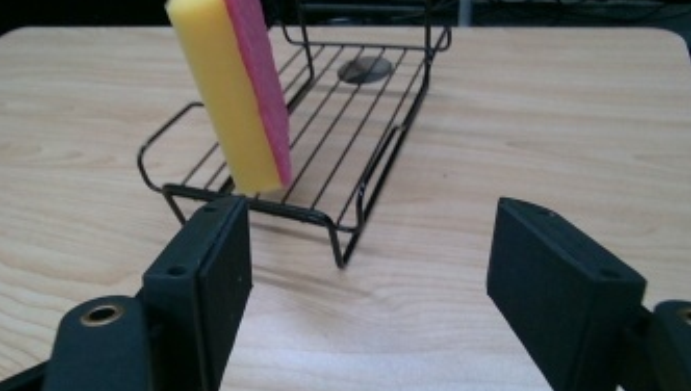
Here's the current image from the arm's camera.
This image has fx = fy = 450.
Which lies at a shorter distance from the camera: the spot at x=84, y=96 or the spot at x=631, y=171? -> the spot at x=631, y=171
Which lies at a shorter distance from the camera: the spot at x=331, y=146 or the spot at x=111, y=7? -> the spot at x=331, y=146
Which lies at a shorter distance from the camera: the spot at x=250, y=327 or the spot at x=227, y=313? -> the spot at x=227, y=313
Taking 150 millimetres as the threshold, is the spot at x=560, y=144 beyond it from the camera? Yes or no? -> yes
